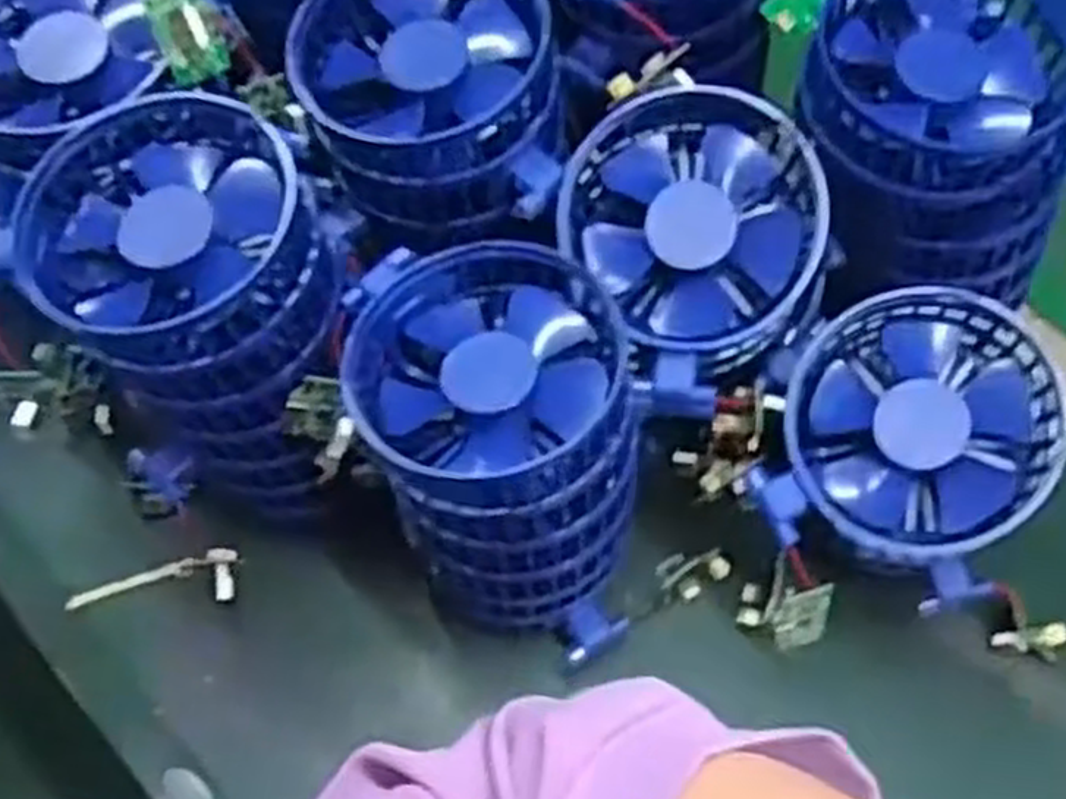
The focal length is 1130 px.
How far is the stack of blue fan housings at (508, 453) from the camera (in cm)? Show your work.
Opposite edges: (431, 253), (613, 643)
Actual size ≈ 15.8 cm
Size in the image = sqrt((613 - 431)^2 + (643 - 253)^2) = 430 px
Distance = focal length * actual size / size in the image = 1130 * 15.8 / 430 = 41.5 cm
